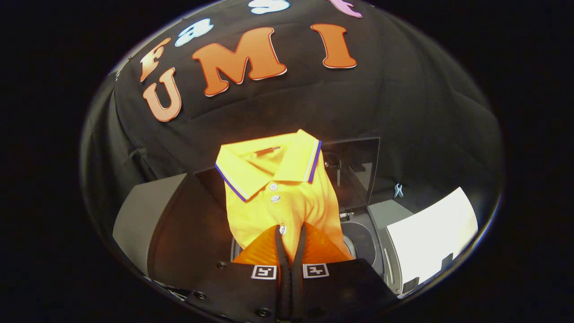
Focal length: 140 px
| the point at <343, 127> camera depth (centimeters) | 63.9 |
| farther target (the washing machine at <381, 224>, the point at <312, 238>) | washing machine at <381, 224> |
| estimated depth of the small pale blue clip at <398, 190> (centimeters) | 91.4 |
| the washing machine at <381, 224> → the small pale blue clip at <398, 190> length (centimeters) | 34.2 |
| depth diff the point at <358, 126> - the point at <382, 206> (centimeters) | -36.7 |
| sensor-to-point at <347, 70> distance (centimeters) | 46.3 |
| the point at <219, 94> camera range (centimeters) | 49.7 |
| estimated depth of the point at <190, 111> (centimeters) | 52.1 |
